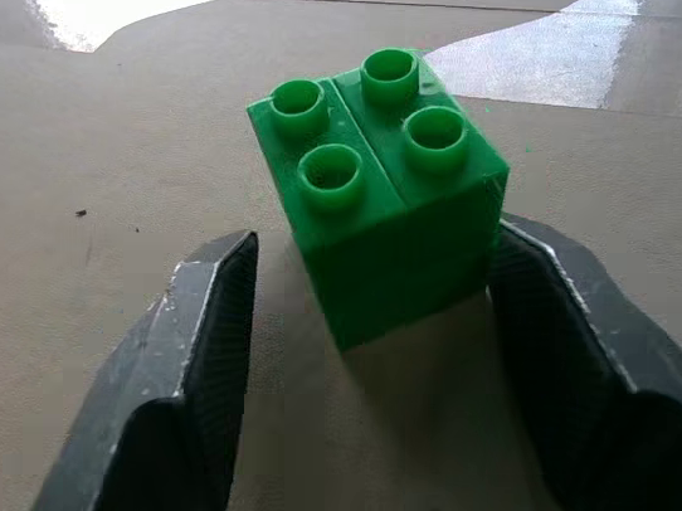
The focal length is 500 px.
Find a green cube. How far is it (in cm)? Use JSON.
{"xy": [381, 188], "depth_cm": 7.9}
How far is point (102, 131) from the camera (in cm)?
15.6
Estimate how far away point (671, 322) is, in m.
0.087
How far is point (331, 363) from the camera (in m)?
0.095
